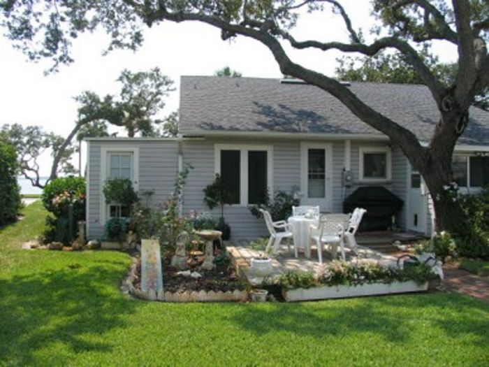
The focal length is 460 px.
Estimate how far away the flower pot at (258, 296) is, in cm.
609.8
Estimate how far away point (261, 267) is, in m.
6.85
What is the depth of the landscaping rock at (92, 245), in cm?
1082.8
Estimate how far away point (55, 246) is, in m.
10.58
